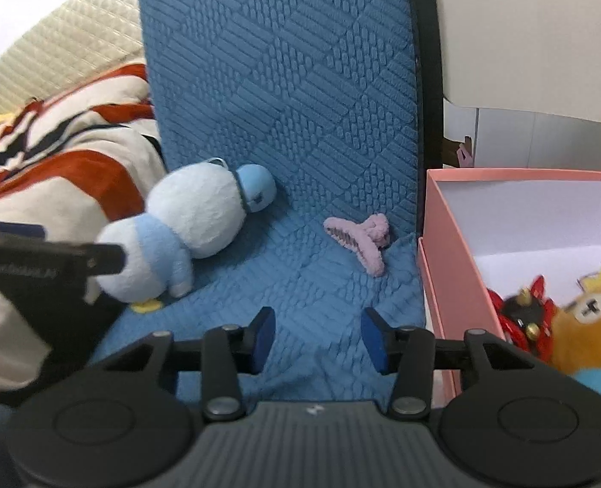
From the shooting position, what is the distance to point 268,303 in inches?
13.07

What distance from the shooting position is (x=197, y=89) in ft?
1.189

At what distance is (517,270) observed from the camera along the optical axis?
303mm

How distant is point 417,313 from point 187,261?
10.13 inches

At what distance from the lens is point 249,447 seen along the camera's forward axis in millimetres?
46

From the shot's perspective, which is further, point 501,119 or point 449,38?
point 501,119

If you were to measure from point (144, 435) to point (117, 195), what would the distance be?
17.48 inches

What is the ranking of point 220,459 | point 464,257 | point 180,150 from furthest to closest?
point 180,150 → point 464,257 → point 220,459

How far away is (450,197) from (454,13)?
0.617 feet

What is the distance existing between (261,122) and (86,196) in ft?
0.835

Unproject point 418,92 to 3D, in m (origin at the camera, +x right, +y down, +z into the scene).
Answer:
(0.117, -0.152, 0.279)

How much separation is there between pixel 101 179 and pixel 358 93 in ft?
1.192

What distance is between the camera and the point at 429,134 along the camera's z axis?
28.5 centimetres

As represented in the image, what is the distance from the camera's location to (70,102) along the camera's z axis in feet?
1.892

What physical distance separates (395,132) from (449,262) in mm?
169

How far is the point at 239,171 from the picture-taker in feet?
1.264

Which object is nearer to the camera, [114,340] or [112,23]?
[114,340]

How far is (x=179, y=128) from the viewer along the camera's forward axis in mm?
398

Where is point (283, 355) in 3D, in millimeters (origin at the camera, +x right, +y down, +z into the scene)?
(-16, 100, 275)

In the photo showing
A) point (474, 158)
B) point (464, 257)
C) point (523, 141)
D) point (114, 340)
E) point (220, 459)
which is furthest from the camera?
point (474, 158)

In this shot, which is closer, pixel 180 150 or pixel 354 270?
pixel 354 270

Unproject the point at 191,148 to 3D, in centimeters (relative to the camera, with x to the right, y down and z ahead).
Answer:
(-15.3, -13.2, 41.4)

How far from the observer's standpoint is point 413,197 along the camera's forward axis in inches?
14.10
